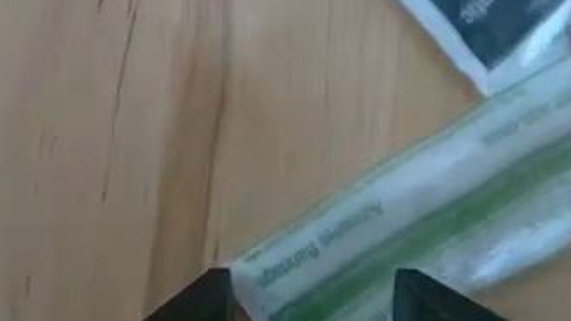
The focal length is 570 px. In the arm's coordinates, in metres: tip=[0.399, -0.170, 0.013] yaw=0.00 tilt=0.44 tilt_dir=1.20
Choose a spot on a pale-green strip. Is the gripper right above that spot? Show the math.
Pale-green strip: pixel (456, 208)
Where the gripper would land: (317, 301)
Error right in the image ≈ 0.028 m
Error up in the image ≈ 0.018 m
Image right, in the arm's axes = (cos(yaw), sin(yaw)) = (cos(0.00), sin(0.00)) = (1.000, 0.000)
Image up, in the arm's axes = (-sin(yaw), cos(yaw)) = (0.000, 1.000)
Move = error right × image right + error up × image up = 0.028 × (1.000, 0.000) + 0.018 × (0.000, 1.000) = (0.028, 0.018) m
Target = tip + move = (0.399, -0.170) + (0.028, 0.018) = (0.427, -0.152) m
Length of the move = √(0.028² + 0.018²) = 0.033 m
Lined up (within 0.02 m)? 0.033 ≥ 0.02, so no
